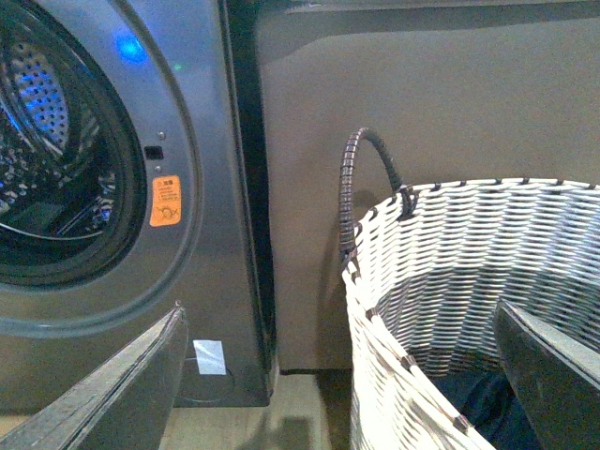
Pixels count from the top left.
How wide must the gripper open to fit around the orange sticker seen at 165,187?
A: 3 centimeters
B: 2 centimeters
A
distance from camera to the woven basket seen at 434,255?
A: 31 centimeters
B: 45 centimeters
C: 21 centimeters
B
